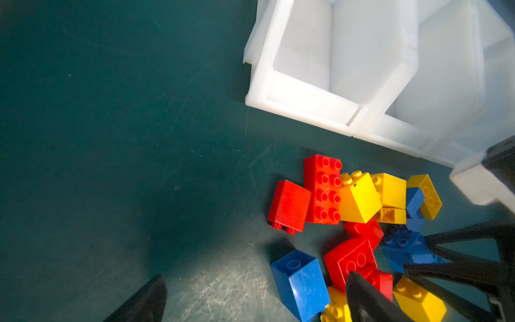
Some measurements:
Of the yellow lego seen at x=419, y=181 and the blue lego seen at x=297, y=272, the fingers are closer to the blue lego.
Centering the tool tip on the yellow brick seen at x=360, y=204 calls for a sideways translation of 11 cm right.
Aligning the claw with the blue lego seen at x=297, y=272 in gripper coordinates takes 4 cm right and 5 cm down.
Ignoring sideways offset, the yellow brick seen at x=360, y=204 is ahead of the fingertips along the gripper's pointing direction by 8 cm.
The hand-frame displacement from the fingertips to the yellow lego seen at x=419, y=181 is 22 cm right, 3 cm down and 14 cm forward.
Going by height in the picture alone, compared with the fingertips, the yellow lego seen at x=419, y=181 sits higher.
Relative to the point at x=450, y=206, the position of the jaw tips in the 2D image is lower.
